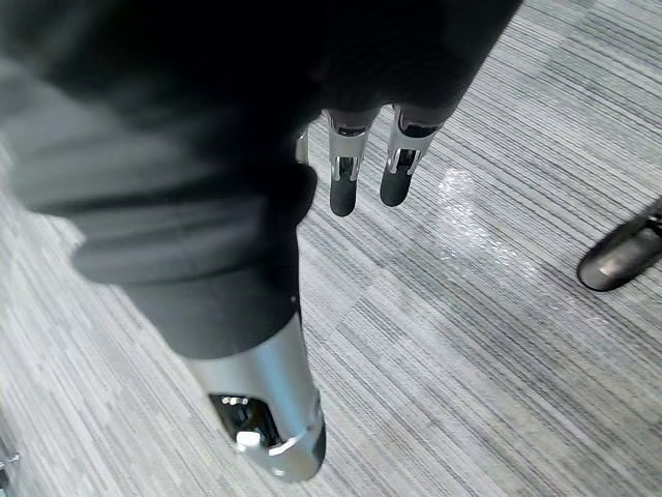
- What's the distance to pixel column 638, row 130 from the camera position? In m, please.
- Approximately 0.41 m.
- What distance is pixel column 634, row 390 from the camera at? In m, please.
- About 0.41 m.
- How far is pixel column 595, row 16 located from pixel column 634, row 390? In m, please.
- Just about 0.53 m.
